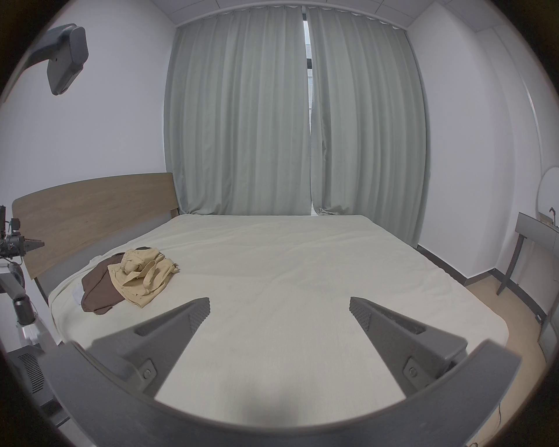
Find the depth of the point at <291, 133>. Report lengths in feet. 4.0 ft
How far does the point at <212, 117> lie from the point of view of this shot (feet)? 4.0 ft
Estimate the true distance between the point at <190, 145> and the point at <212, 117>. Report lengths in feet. 1.2 ft
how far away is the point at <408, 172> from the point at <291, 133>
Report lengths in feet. 4.1 ft
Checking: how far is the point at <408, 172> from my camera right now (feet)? 3.9 ft
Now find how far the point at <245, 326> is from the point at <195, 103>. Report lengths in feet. 6.1 ft
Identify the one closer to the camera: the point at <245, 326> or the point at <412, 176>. The point at <245, 326>
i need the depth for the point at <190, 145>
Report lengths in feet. 4.2 ft
